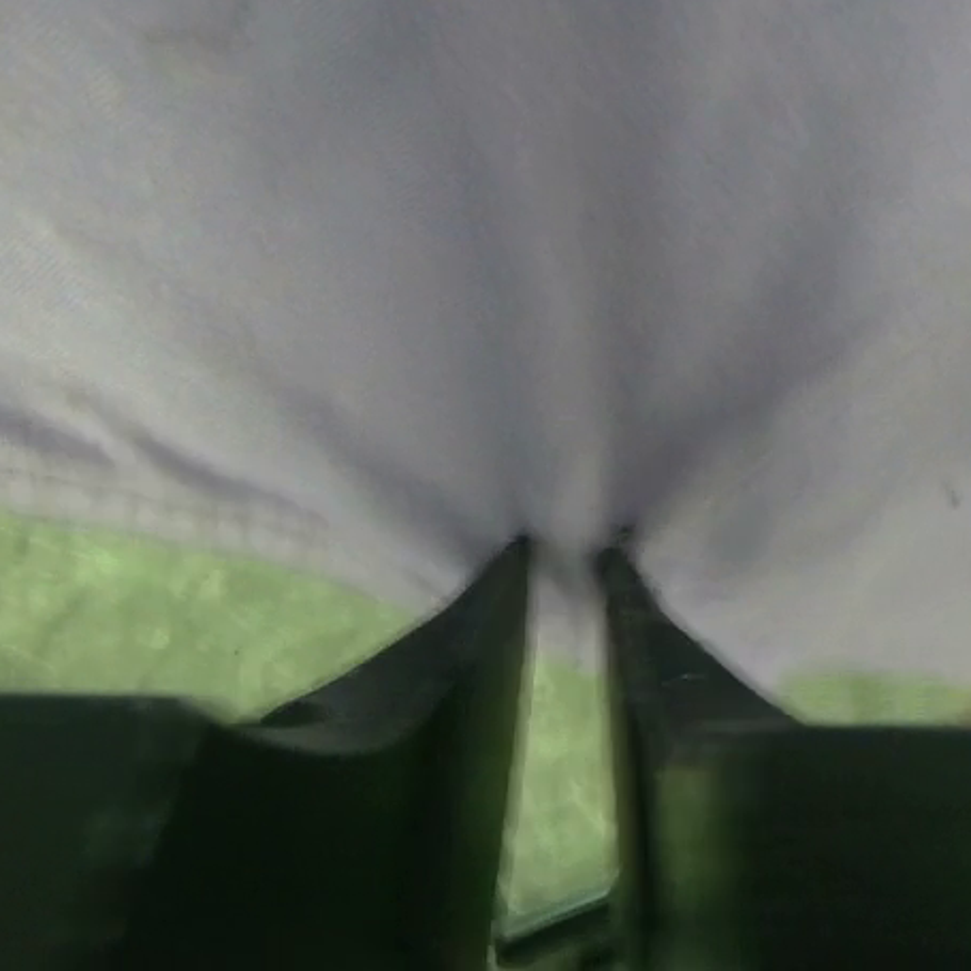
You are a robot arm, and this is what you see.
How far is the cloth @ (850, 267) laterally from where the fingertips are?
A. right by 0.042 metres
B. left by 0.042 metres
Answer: A. right by 0.042 metres
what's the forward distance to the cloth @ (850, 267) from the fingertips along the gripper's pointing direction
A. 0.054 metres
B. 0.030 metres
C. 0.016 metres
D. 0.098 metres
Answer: C. 0.016 metres
